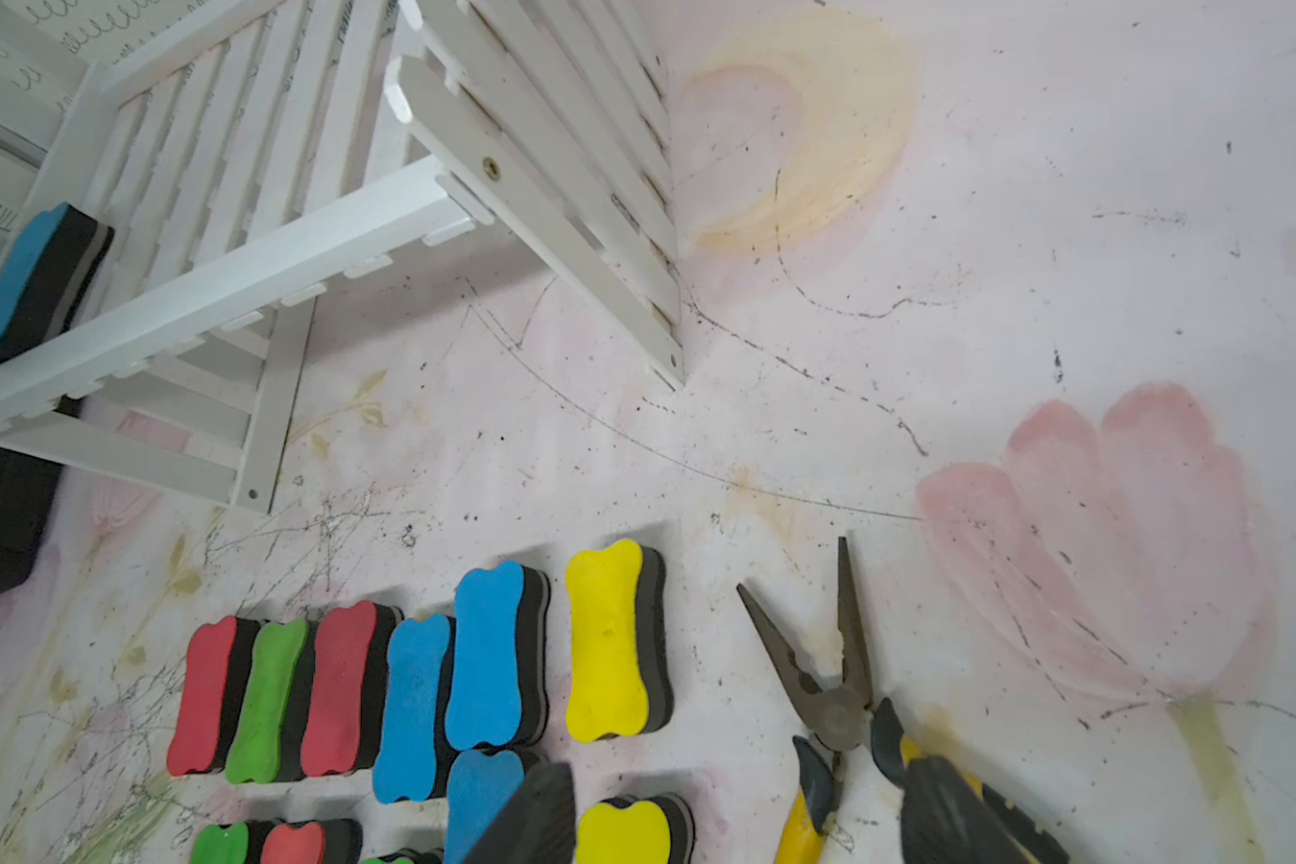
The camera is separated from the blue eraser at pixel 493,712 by 0.268 m.
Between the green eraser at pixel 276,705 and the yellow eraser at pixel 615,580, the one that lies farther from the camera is the green eraser.
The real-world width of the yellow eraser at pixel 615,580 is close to 0.037 m.
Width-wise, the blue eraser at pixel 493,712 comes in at 0.040 m.
